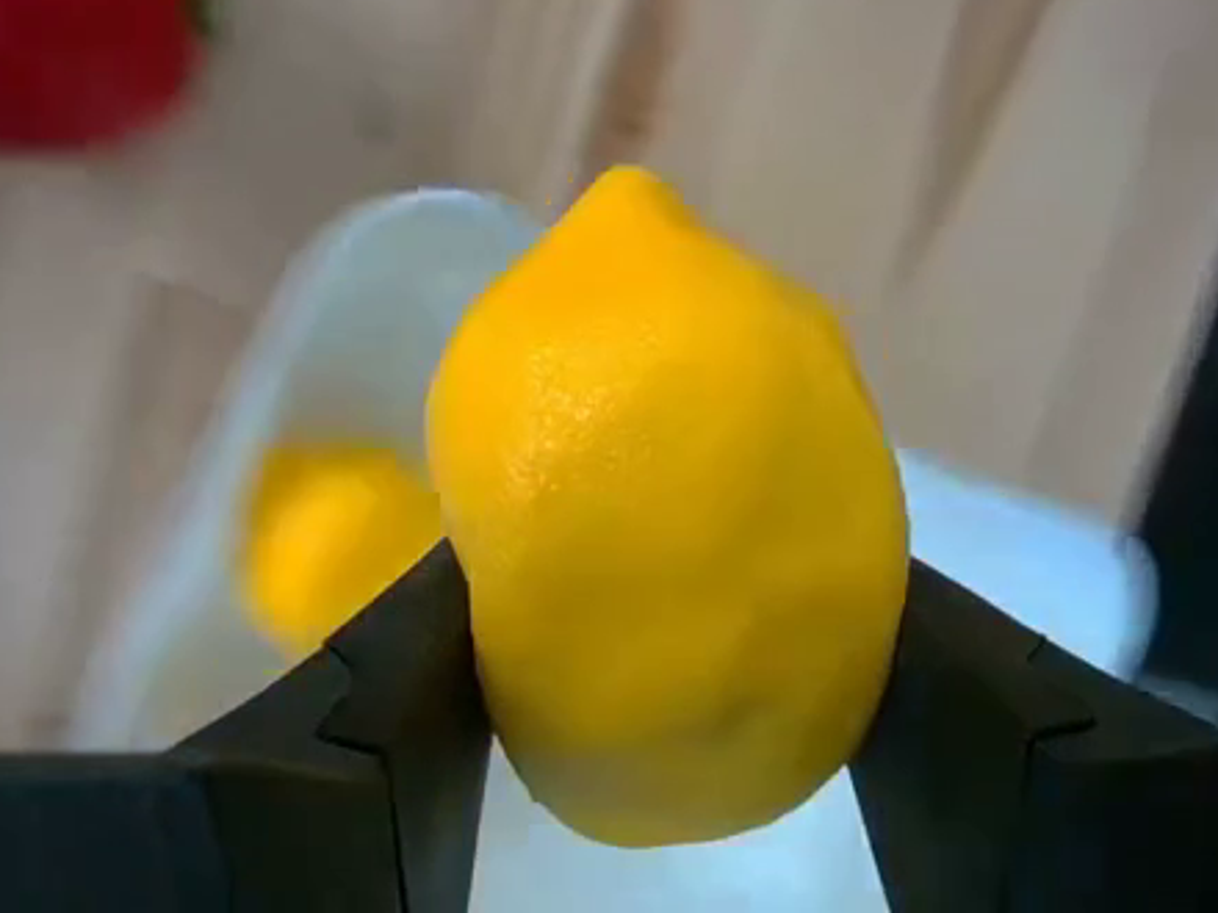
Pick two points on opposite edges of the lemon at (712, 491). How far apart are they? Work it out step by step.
True size ~ 3.9 cm
Edges: (456, 555), (886, 449)
Size in the image = sqrt((886 - 456)**2 + (555 - 449)**2) = 443 px
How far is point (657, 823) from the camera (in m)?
0.081
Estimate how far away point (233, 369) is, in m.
0.208
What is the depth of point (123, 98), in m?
0.151
